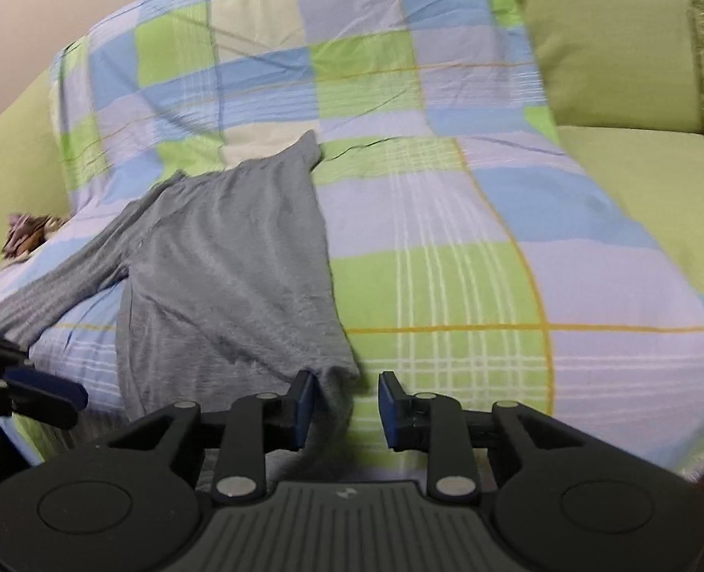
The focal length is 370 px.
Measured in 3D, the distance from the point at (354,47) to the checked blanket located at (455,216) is 45.2cm.
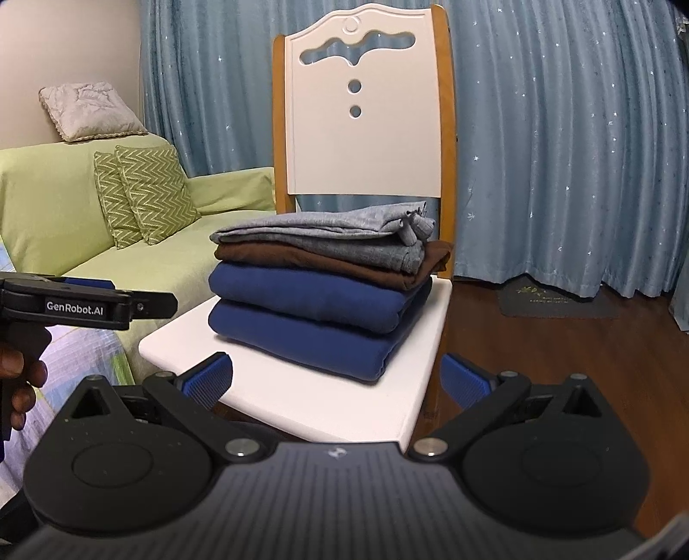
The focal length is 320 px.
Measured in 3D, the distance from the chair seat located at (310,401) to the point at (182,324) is 27.9cm.
